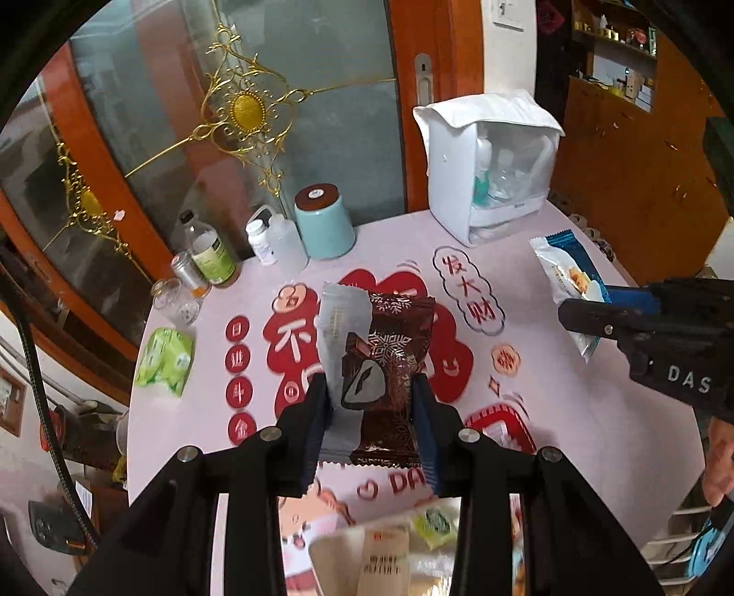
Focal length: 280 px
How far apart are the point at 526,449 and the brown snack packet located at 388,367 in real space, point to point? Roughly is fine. Around 14 inches.
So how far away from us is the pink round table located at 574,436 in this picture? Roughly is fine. Around 12 inches.
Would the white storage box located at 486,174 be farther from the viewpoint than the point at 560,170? No.
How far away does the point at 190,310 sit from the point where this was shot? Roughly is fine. Around 21 inches.
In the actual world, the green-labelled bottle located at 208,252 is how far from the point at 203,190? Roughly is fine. Around 6 inches.
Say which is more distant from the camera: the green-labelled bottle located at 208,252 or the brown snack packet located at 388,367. The green-labelled bottle.
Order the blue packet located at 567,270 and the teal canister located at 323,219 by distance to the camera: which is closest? The blue packet.
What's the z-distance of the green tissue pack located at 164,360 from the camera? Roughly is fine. Around 17 inches.
